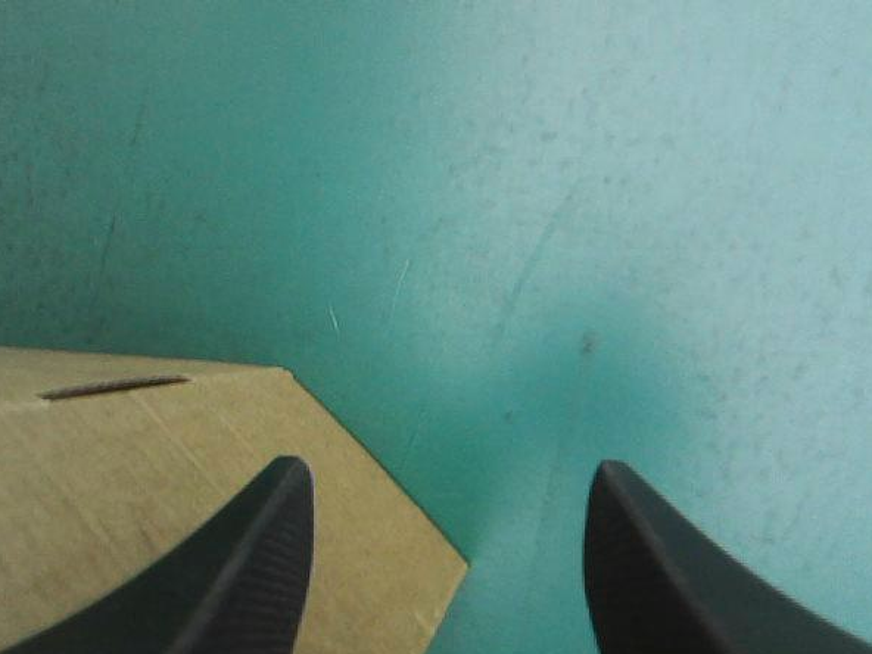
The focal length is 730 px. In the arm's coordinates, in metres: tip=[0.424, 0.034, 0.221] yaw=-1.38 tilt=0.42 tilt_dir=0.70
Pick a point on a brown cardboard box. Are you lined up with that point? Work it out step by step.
Brown cardboard box: pixel (93, 477)
Spot straight below the gripper: (526, 412)
Gap right in the image: about -0.084 m
Gap up in the image: about -0.005 m
Image right, in the arm's axes = (cos(yaw), sin(yaw)) = (cos(-1.38), sin(-1.38)) = (0.190, -0.982)
Image up, in the arm's axes = (-sin(yaw), cos(yaw)) = (0.982, 0.190)
Move = gap right * image right + gap up * image up = -0.084 * (0.190, -0.982) + (-0.005) * (0.982, 0.190) = (-0.021, 0.082) m
Goal = tip + move = (0.424, 0.034) + (-0.021, 0.082) = (0.403, 0.116) m
Distance to move = sqrt((-0.021)^2 + 0.082^2) = 0.085 m
Lined up (within 0.02 m)? 0.085 >= 0.02, so no
